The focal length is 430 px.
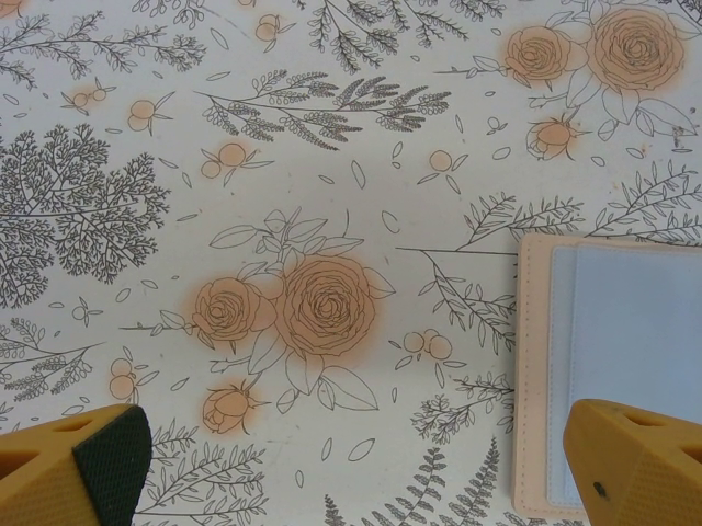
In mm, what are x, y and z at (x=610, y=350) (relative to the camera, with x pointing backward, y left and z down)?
(-168, -104, 34)

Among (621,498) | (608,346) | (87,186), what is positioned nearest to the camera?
(621,498)

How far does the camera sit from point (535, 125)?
0.601 ft

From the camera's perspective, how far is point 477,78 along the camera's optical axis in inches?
7.39

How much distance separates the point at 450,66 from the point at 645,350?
0.142 meters

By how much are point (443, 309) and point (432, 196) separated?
0.047 m

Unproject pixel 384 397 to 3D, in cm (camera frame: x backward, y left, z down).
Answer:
(-17.0, -1.5, 5.3)

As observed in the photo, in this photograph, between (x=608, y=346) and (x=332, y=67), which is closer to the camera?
(x=608, y=346)

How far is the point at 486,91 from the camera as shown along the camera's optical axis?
0.612 ft

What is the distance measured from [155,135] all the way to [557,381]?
0.653 feet

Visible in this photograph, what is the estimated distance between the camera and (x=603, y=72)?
0.607 feet

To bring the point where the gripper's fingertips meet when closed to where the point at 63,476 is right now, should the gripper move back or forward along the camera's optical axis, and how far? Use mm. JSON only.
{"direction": "back", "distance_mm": 25}

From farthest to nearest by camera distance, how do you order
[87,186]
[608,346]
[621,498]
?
[87,186] > [608,346] > [621,498]

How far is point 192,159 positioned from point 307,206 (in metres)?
0.056

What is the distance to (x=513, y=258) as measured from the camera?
0.576 ft

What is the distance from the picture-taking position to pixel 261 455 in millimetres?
170

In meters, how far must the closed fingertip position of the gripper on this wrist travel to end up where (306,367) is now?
0.083

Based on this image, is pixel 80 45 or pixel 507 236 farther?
pixel 80 45

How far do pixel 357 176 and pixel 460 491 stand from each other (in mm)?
132

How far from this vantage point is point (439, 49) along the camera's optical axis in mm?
191

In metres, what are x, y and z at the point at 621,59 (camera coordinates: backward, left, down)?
(-0.185, -0.119, -0.088)

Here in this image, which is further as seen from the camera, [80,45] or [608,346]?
[80,45]

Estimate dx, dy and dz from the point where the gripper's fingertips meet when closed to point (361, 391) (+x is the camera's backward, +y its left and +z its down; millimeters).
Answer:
(-78, -4, 16)

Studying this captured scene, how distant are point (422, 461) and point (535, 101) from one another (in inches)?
6.17

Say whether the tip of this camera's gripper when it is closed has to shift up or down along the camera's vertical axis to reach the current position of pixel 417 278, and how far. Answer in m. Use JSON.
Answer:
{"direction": "up", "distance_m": 0.028}

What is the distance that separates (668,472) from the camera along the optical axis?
64mm

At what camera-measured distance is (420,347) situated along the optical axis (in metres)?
0.172
